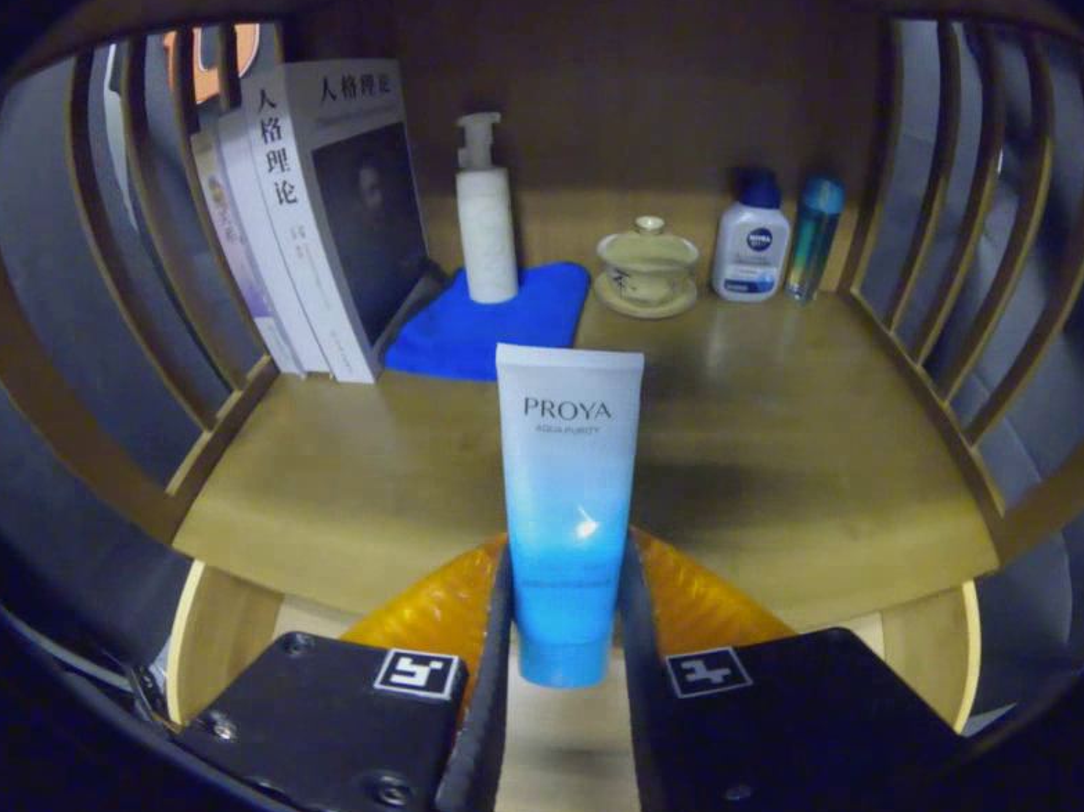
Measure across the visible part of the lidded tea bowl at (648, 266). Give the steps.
Physical size ≈ 7.4 cm
Edges: (600, 267), (695, 267)
Size in pixels = 695 − 600 = 95 px
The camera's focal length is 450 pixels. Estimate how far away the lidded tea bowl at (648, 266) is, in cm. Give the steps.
Depth = focal length × physical size / size in pixels = 450 × 7.4 / 95 = 35.1 cm
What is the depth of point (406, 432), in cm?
26.4
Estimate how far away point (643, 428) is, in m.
0.262
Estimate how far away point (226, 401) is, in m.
0.255
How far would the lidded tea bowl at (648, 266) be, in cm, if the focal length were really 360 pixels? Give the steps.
Depth = focal length × physical size / size in pixels = 360 × 7.4 / 95 = 28.0 cm
